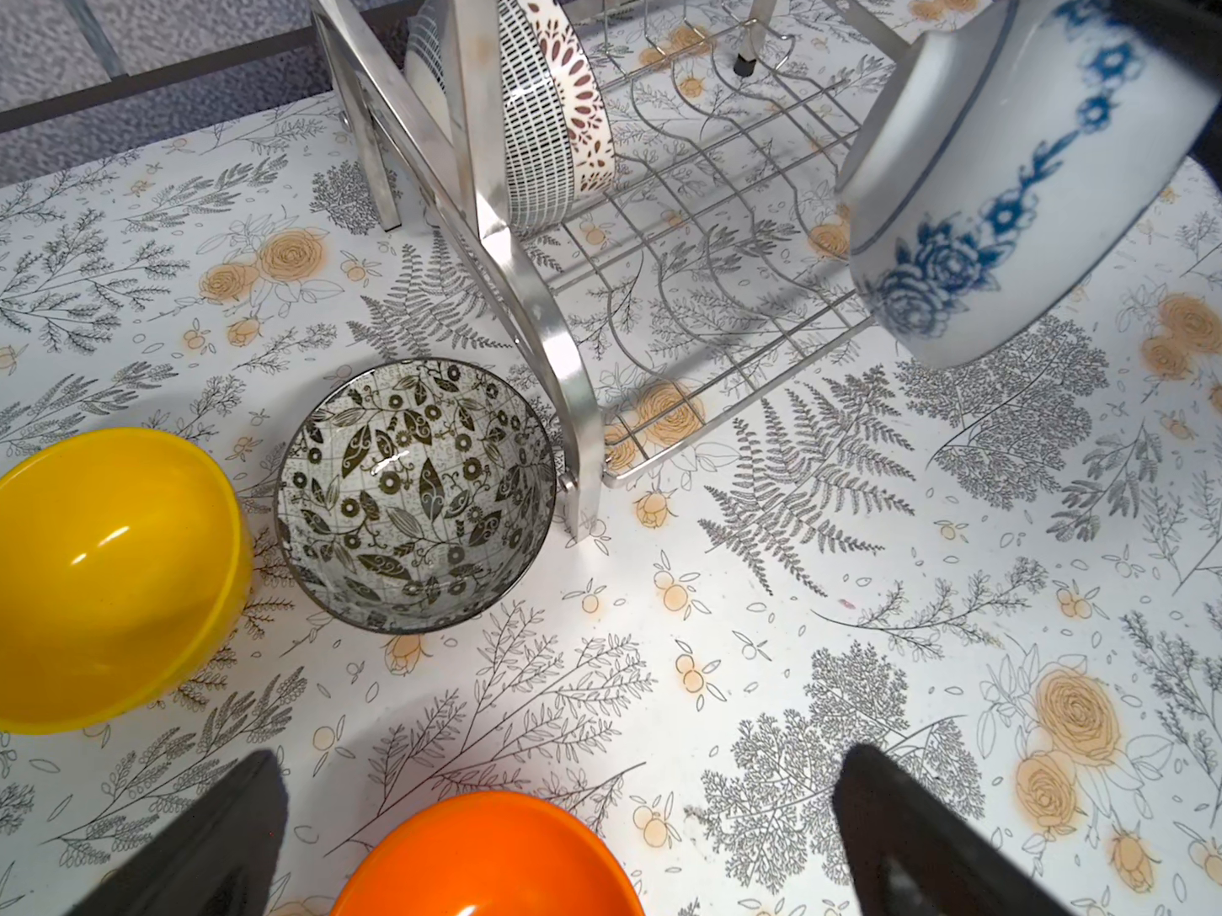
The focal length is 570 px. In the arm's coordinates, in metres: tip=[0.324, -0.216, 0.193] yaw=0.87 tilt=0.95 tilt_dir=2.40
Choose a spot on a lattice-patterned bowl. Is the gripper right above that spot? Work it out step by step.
Lattice-patterned bowl: pixel (530, 149)
Going straight down, the gripper lands at: (533, 770)
Gap right in the image: about -0.006 m
Gap up in the image: about 0.229 m
Image right, in the arm's axes = (cos(yaw), sin(yaw)) = (cos(0.87), sin(0.87)) = (0.645, 0.764)
Image up, in the arm's axes = (-sin(yaw), cos(yaw)) = (-0.764, 0.645)
Move = gap right * image right + gap up * image up = -0.006 * (0.645, 0.764) + 0.229 * (-0.764, 0.645) = (-0.179, 0.143) m
New position = tip + move = (0.324, -0.216) + (-0.179, 0.143) = (0.145, -0.073) m
Distance to move = sqrt((-0.179)^2 + 0.143^2) = 0.229 m
Lined up (within 0.02 m)? 0.229 >= 0.02, so no
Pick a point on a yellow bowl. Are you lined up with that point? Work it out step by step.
Yellow bowl: pixel (88, 578)
Going straight down, the gripper lands at: (533, 770)
Gap right in the image: about -0.202 m
Gap up in the image: about 0.072 m
Image right, in the arm's axes = (cos(yaw), sin(yaw)) = (cos(0.87), sin(0.87)) = (0.645, 0.764)
Image up, in the arm's axes = (-sin(yaw), cos(yaw)) = (-0.764, 0.645)
Move = gap right * image right + gap up * image up = -0.202 * (0.645, 0.764) + 0.072 * (-0.764, 0.645) = (-0.185, -0.108) m
New position = tip + move = (0.324, -0.216) + (-0.185, -0.108) = (0.139, -0.324) m
Distance to move = sqrt((-0.185)^2 + (-0.108)^2) = 0.214 m
Lined up (within 0.02 m)? 0.214 >= 0.02, so no
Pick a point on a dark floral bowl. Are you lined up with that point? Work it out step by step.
Dark floral bowl: pixel (417, 494)
Going straight down, the gripper lands at: (533, 770)
Gap right in the image: about -0.061 m
Gap up in the image: about 0.117 m
Image right, in the arm's axes = (cos(yaw), sin(yaw)) = (cos(0.87), sin(0.87)) = (0.645, 0.764)
Image up, in the arm's axes = (-sin(yaw), cos(yaw)) = (-0.764, 0.645)
Move = gap right * image right + gap up * image up = -0.061 * (0.645, 0.764) + 0.117 * (-0.764, 0.645) = (-0.129, 0.029) m
New position = tip + move = (0.324, -0.216) + (-0.129, 0.029) = (0.195, -0.187) m
Distance to move = sqrt((-0.129)^2 + 0.029^2) = 0.132 m
Lined up (within 0.02 m)? 0.132 >= 0.02, so no
